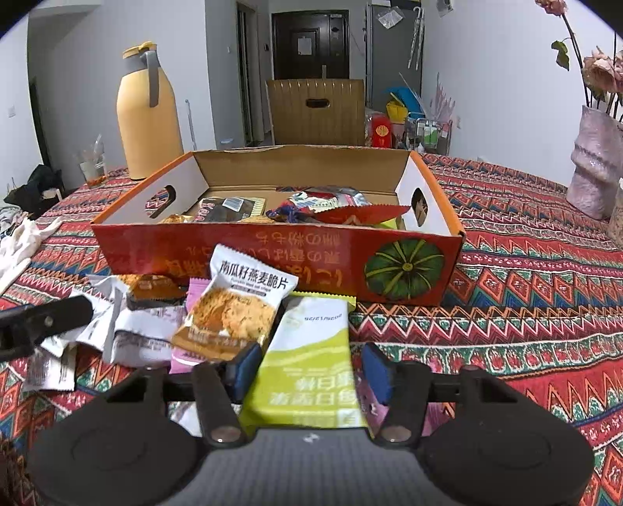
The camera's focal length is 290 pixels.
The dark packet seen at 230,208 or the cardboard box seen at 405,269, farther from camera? the dark packet
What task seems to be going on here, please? Sorting packets with a box
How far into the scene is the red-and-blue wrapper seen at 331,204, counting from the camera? about 8.9 inches
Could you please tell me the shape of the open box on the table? Rectangular
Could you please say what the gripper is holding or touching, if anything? The gripper's fingers are on either side of a green and white packet, but a firm grip isn't clear.
